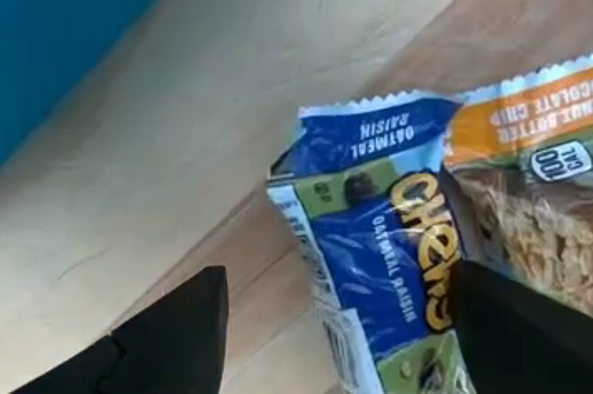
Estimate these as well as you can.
Claim one: the orange-topped bar at pixel (558,189) sits left of the blue-wrapped bar at pixel (383,256). Claim two: the orange-topped bar at pixel (558,189) sits right of the blue-wrapped bar at pixel (383,256). Which claim is true, the second claim or the first claim?
Answer:
the second claim
If a flashlight at the blue-wrapped bar at pixel (383,256) were aimed straight at the orange-topped bar at pixel (558,189), which way across the photo would its beam point, right or left?
Answer:
right
